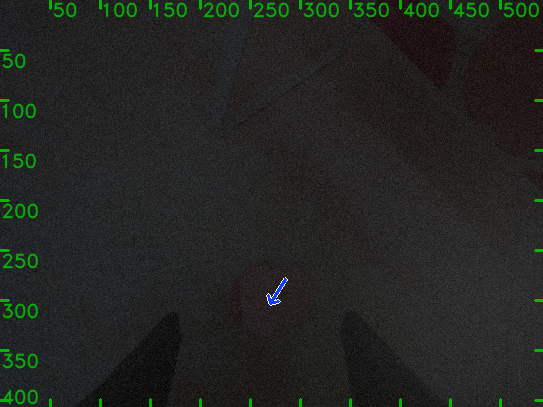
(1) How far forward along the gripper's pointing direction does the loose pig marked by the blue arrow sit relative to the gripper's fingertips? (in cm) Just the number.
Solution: 1.4
